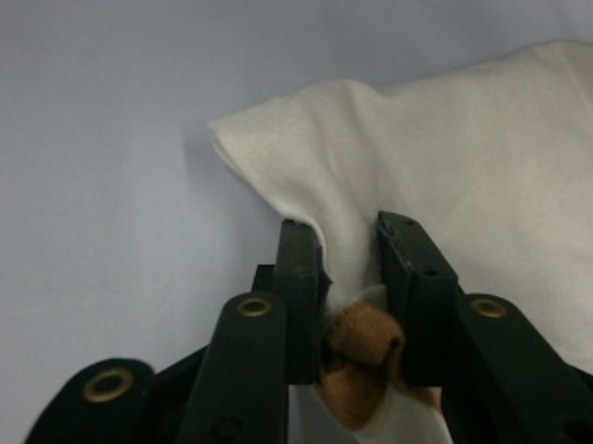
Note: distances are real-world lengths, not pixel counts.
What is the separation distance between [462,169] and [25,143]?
0.414 feet

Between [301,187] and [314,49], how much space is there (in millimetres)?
61

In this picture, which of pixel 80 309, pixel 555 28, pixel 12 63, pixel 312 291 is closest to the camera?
pixel 312 291

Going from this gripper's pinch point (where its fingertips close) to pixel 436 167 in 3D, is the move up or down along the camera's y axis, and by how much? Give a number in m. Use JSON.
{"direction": "up", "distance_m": 0.023}

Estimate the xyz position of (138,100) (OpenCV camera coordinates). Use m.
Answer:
(-0.047, -0.036, 0.122)

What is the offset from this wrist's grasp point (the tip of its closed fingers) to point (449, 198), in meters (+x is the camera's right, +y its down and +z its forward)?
(0.032, -0.013, 0.007)

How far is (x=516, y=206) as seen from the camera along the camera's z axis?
0.391 feet

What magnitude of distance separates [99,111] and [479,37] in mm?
133

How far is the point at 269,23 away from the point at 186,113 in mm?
45

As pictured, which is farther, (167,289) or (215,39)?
(215,39)

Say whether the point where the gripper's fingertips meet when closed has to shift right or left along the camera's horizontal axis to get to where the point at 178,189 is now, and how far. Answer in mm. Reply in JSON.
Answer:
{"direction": "left", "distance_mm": 46}

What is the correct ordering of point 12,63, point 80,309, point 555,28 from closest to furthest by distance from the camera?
point 80,309 < point 12,63 < point 555,28

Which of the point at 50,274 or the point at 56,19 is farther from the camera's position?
the point at 56,19

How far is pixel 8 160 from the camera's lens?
0.367 ft

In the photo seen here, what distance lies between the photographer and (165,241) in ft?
0.355

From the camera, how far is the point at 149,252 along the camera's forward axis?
0.107 m

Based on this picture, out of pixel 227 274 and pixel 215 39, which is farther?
pixel 215 39

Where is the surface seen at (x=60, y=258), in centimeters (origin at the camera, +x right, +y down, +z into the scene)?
(-6.0, 0.9, 10.5)

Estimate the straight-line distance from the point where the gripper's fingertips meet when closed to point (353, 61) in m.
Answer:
0.065

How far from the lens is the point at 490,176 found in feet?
0.399

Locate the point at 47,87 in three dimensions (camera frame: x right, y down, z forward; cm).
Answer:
(-7.3, -3.9, 12.0)

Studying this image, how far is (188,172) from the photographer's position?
11.6 cm

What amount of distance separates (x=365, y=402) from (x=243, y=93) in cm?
9.5

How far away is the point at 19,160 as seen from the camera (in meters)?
0.112

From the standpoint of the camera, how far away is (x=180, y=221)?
0.111m

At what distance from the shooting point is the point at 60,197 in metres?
0.110

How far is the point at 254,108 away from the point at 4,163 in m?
0.070
